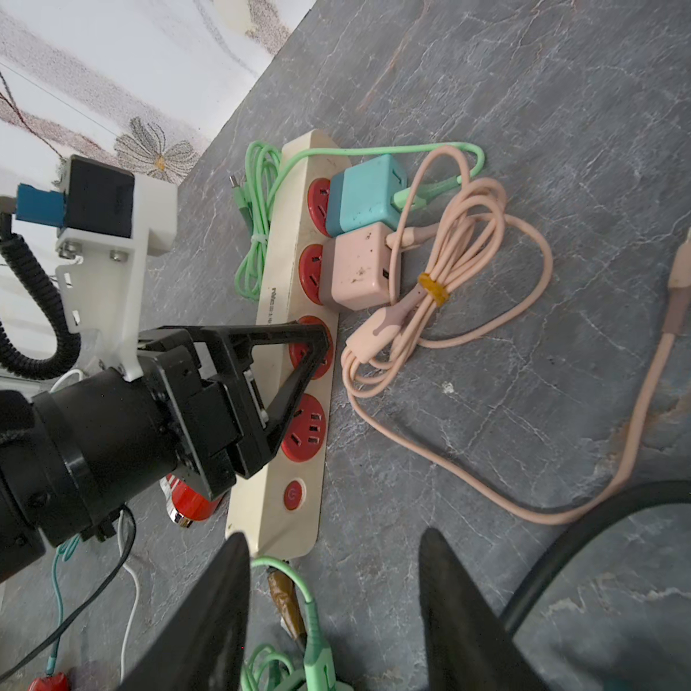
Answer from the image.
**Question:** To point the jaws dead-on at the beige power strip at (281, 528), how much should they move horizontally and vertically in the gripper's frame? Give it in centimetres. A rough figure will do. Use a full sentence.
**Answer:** To center the beige power strip at (281, 528) on the tool axis, the gripper moves 3 centimetres to the left and 9 centimetres down.

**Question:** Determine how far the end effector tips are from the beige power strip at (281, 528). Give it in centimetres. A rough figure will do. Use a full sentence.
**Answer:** The separation between the fingertips and the beige power strip at (281, 528) measures 12 centimetres.

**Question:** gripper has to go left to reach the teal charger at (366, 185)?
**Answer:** no

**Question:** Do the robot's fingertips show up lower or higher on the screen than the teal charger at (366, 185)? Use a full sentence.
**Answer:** The robot's fingertips are lower in the 2D image.

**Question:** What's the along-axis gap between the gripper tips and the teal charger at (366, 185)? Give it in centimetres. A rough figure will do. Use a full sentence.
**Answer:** Counting only the direction the gripper points, the teal charger at (366, 185) is ahead of the jaw tips by 16 centimetres.

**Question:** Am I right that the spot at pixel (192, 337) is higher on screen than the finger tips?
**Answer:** Yes.

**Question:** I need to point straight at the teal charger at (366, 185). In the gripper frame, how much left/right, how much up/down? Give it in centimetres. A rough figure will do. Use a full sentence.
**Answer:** To center the teal charger at (366, 185) on the tool axis, the gripper moves 2 centimetres to the right and 6 centimetres up.

